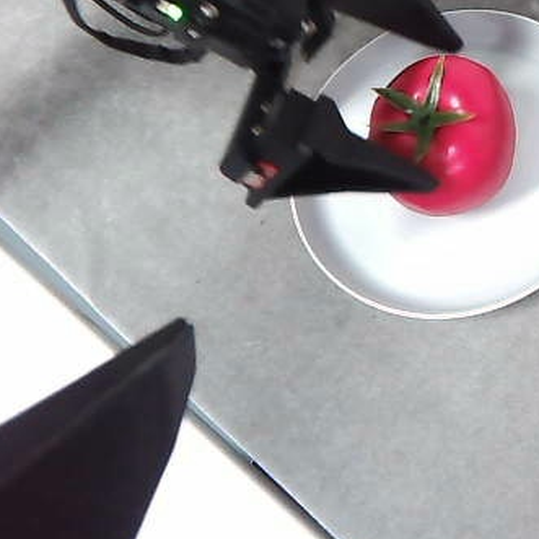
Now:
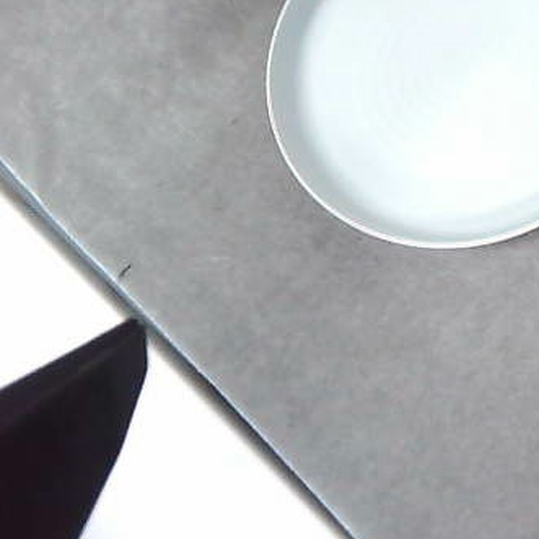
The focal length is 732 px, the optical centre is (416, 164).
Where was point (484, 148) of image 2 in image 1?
[479, 231]
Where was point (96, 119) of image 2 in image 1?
[141, 228]
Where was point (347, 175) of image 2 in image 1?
[362, 261]
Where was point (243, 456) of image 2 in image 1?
[281, 521]
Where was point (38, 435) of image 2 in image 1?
on the gripper
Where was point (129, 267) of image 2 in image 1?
hidden
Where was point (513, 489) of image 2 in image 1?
[524, 531]
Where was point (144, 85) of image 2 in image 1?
[182, 196]
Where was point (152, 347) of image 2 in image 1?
[195, 427]
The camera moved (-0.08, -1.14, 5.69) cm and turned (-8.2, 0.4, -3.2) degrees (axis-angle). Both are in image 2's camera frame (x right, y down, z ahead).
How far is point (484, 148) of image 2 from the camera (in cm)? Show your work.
Same point in image 1: (479, 231)
Lens distortion: small
With the camera's turn undone = (479, 231) rotated by (8.2, -0.4, 3.2) degrees = (473, 129)
Parallax in y = 129 - 148 = -19 px
Pixels from centre = 129 - 164 = -35 px
Depth = (focal length * move down - pixels from centre * move ahead) / parallax = (732 * (-1.14) - (-35) * 5.69) / (-19) = (-834.48 - (-199.15)) / (-19) = -635.33 / (-19) = 33.4 cm
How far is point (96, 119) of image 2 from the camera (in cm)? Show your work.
Same point in image 1: (141, 228)
Lens distortion: small
With the camera's turn undone = (141, 228) rotated by (8.2, -0.4, 3.2) degrees = (135, 107)
Parallax in x = 135 - 96 = 39 px
Pixels from centre = 135 - 416 = -281 px
Depth = (focal length * move right - pixels from centre * move ahead) / parallax = (732 * (-0.08) - (-281) * 5.69) / 39 = (-58.56 - (-1598.89)) / 39 = 1540.33 / 39 = 39.5 cm
